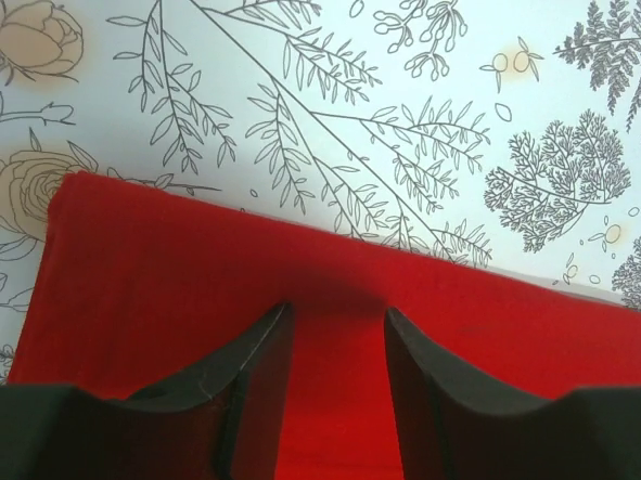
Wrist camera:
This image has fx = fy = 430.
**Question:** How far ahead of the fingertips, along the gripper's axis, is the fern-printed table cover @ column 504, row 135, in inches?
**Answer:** approx. 2.2 in

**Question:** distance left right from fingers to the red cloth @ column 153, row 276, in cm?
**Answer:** left 5.6 cm

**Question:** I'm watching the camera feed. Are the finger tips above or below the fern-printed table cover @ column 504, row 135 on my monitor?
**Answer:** below

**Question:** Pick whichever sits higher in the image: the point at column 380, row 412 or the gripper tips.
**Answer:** the gripper tips

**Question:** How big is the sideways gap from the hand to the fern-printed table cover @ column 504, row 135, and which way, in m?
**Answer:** right 0.063 m

